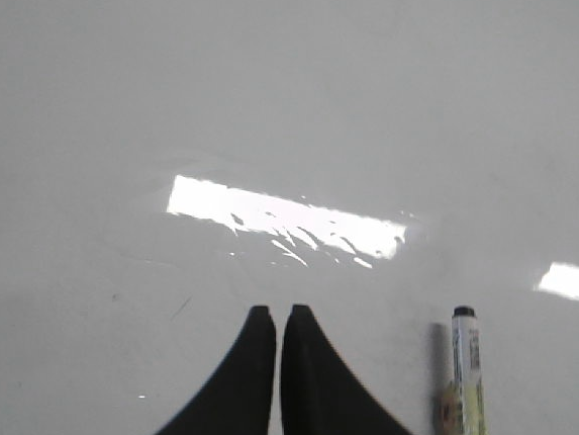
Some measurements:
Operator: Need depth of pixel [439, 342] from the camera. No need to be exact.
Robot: 35 cm
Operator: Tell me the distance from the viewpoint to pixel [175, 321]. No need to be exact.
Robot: 29 cm
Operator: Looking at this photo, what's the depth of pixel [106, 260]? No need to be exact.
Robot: 28 cm
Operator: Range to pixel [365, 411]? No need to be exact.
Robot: 7 cm
